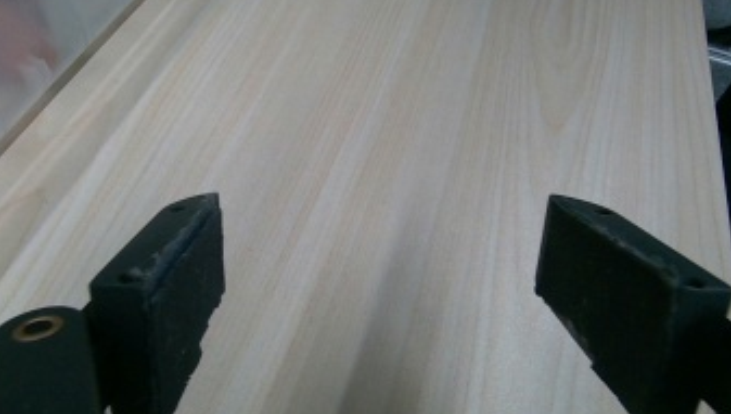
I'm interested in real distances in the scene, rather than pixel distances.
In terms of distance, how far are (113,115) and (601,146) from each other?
0.624ft

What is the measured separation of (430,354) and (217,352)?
0.205 feet

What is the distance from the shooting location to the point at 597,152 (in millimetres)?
190

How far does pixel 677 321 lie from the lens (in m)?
0.07

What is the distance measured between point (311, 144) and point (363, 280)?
0.06 m

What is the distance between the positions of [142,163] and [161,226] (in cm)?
9.6

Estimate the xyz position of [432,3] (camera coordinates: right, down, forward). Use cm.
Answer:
(3.2, -9.8, 22.4)

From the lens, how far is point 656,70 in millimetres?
219

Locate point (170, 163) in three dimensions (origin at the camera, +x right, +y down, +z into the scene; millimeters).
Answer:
(-70, -15, 163)

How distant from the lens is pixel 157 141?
16.6 centimetres

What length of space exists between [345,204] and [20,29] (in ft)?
0.39

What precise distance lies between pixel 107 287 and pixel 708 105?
0.801 feet

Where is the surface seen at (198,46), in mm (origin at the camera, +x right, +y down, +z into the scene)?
(-71, -68, 192)

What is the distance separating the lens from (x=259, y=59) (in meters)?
0.19

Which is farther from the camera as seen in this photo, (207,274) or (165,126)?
(165,126)

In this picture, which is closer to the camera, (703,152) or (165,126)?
(165,126)

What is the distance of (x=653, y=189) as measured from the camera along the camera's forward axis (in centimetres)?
18.4

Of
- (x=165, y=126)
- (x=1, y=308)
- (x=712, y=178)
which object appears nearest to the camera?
(x=1, y=308)

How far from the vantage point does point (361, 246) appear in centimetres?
15.7

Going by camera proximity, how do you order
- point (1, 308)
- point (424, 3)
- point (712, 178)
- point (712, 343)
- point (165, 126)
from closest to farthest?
point (712, 343) → point (1, 308) → point (165, 126) → point (712, 178) → point (424, 3)

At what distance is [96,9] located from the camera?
6.77 inches

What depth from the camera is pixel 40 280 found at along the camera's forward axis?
0.450 feet

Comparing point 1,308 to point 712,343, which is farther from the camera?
point 1,308
